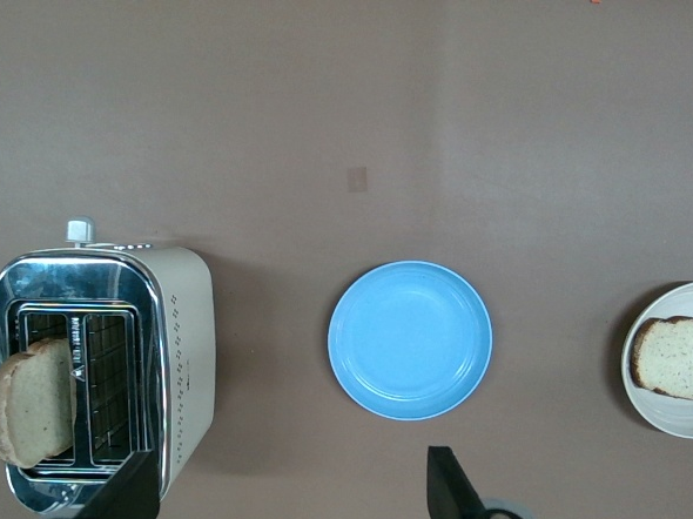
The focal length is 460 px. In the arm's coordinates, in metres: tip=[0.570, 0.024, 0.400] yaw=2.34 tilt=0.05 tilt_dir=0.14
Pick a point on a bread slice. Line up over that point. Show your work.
Bread slice: pixel (32, 390)
Going straight down, the gripper lands at: (326, 294)
Error right in the picture ≈ -0.243 m
Error up in the picture ≈ -0.048 m
Picture right, in the arm's axes = (cos(yaw), sin(yaw)) = (cos(2.34), sin(2.34)) = (-0.696, 0.718)
Picture up, in the arm's axes = (-sin(yaw), cos(yaw)) = (-0.718, -0.696)
Move = error right * picture right + error up * picture up = -0.243 * (-0.696, 0.718) + (-0.048) * (-0.718, -0.696) = (0.204, -0.141) m
Goal = tip + move = (0.570, 0.024) + (0.204, -0.141) = (0.774, -0.117) m
Length of the move = sqrt(0.204^2 + (-0.141)^2) = 0.248 m
Lined up before the move (within 0.02 m)? 0.248 >= 0.02, so no
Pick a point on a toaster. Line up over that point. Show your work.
Toaster: pixel (130, 305)
Going straight down, the gripper lands at: (326, 294)
Error right in the picture ≈ -0.162 m
Error up in the picture ≈ 0.019 m (as if seen from straight overhead; perspective puts the point's pixel below the landing spot)
Picture right, in the arm's axes = (cos(yaw), sin(yaw)) = (cos(2.34), sin(2.34)) = (-0.696, 0.718)
Picture up, in the arm's axes = (-sin(yaw), cos(yaw)) = (-0.718, -0.696)
Move = error right * picture right + error up * picture up = -0.162 * (-0.696, 0.718) + 0.019 * (-0.718, -0.696) = (0.099, -0.130) m
Goal = tip + move = (0.570, 0.024) + (0.099, -0.130) = (0.669, -0.106) m
Length of the move = sqrt(0.099^2 + (-0.130)^2) = 0.163 m
Lined up before the move (within 0.02 m)? 0.163 >= 0.02, so no
